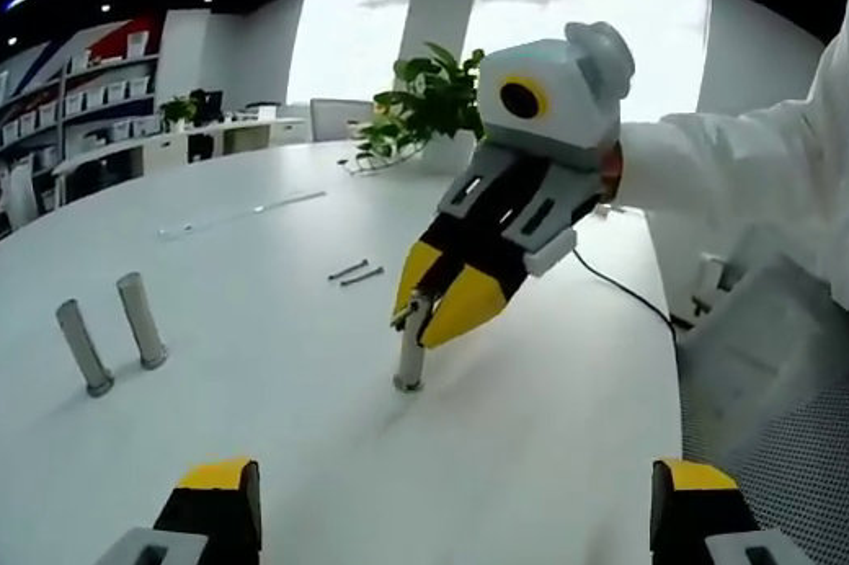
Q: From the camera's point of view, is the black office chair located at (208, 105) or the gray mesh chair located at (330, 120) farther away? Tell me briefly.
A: Farther: the black office chair
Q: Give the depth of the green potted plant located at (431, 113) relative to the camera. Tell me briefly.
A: 0.749 m or so.
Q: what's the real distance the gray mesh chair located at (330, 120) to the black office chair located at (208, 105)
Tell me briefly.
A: Around 2.362 m, point to point.
